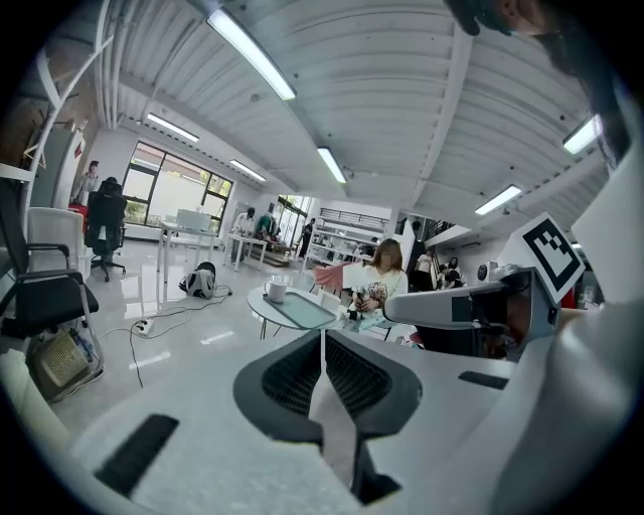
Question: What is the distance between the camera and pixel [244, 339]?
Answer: 1.22 metres

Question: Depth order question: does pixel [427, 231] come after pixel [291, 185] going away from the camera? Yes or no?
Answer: yes

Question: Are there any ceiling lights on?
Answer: Yes, several long ceiling lights are on.

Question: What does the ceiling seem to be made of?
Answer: Corrugated metal panels

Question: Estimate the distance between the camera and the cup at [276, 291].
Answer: 0.69 metres

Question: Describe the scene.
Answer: This is a wide fisheye view of a bright indoor workspace with a shiny floor, desks, chairs and several people. A round table stands near the middle with a person beside it, and large windows are in the background. Parts of a gripper fill the foreground.

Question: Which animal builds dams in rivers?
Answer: The beaver

